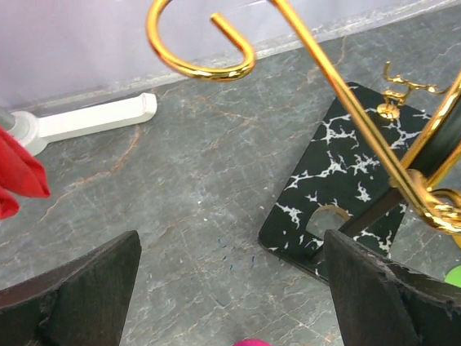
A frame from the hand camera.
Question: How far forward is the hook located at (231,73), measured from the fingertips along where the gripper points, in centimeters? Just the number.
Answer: 2.8

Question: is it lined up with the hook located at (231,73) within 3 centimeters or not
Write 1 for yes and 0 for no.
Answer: 0

